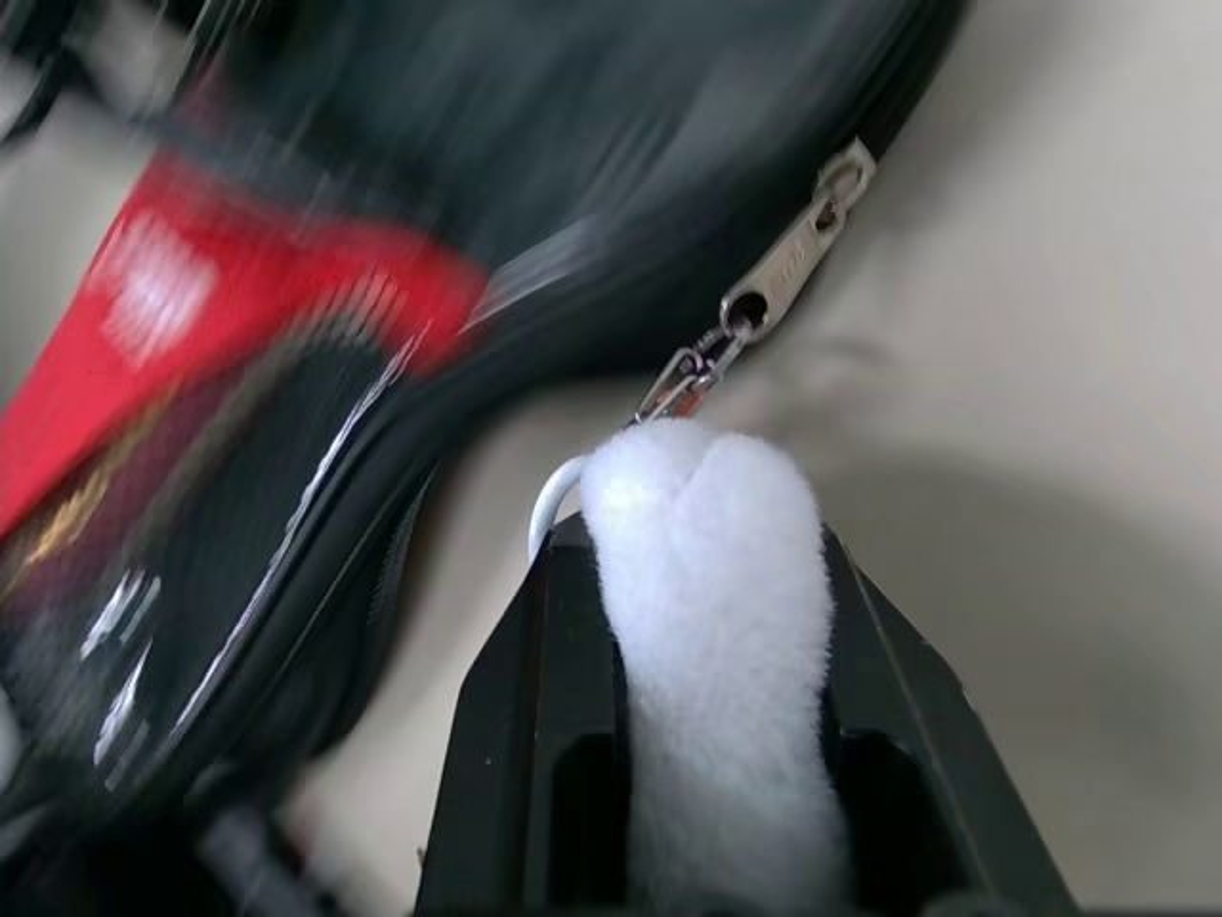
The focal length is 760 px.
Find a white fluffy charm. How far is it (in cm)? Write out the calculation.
Location: (701, 516)
Opposite edges: (629, 681), (826, 657)
Apparent span = sqrt((826 - 629)**2 + (681 - 657)**2) = 198 px
Real span ~ 1.7 cm
Distance = focal length * real span / apparent span = 760 * 1.7 / 198 = 6.5 cm
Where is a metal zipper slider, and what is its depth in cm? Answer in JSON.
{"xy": [766, 310], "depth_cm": 11.2}
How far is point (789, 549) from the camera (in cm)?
6.7
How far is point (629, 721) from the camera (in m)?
0.063
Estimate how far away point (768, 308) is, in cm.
11.1
